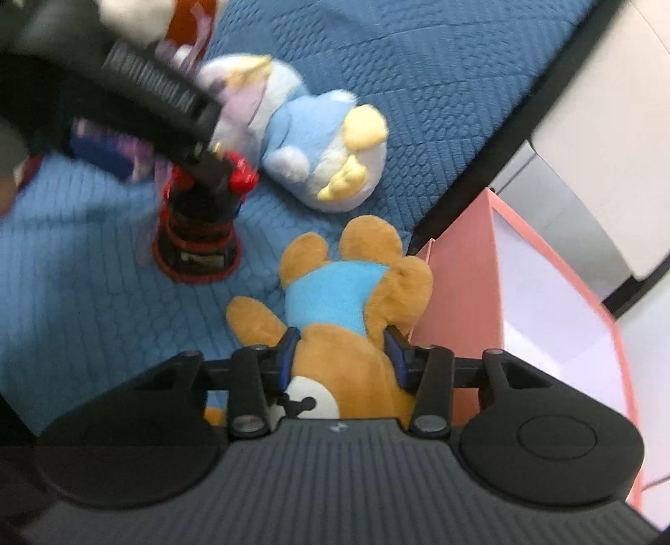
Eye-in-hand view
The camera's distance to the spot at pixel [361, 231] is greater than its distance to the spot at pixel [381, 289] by 38 millimeters.
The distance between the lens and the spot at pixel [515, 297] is 330 millimeters.
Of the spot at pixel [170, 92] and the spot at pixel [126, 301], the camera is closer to the spot at pixel [170, 92].
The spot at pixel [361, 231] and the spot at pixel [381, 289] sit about 50 millimeters from each other.
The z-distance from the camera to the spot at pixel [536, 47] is 195 millimeters.
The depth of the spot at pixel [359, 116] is 243 millimeters.
